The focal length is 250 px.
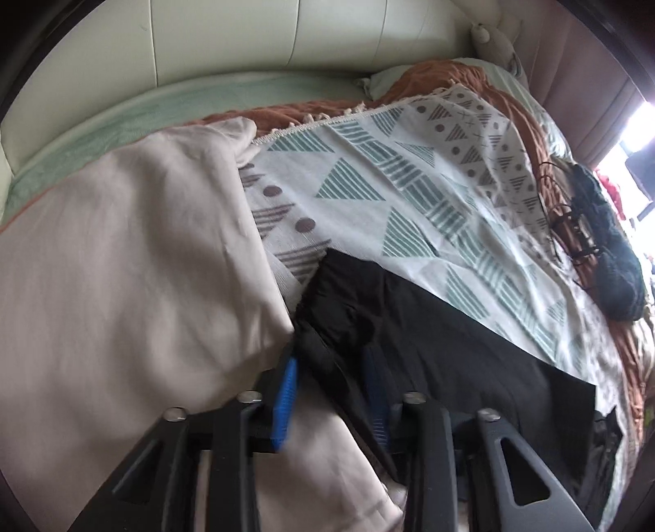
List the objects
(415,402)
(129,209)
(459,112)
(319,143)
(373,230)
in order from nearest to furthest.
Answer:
(415,402) < (129,209) < (373,230) < (319,143) < (459,112)

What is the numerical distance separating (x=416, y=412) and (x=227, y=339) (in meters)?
0.08

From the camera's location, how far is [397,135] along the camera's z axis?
0.959 feet

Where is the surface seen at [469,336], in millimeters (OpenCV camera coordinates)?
(111, 42, 174)

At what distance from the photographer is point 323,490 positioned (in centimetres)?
7.8

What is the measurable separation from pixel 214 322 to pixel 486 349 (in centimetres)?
19.7

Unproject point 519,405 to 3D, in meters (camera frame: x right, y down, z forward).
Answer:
(0.162, 0.103, 0.149)

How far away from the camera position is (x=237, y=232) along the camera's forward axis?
12.0 cm

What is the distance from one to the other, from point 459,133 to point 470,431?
41.2 cm

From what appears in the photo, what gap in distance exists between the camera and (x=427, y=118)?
308 millimetres

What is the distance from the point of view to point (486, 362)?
0.539 ft

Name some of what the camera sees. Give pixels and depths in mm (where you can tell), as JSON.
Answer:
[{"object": "beige sheet", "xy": [122, 267], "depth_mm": 98}, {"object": "cream padded headboard", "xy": [224, 37]}]

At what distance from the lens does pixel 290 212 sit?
0.19 m

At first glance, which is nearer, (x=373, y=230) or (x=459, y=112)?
(x=373, y=230)

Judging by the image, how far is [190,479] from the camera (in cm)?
4.6

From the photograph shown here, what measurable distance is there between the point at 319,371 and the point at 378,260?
0.369 ft

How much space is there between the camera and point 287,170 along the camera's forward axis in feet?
0.70

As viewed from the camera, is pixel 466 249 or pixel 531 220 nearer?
pixel 466 249
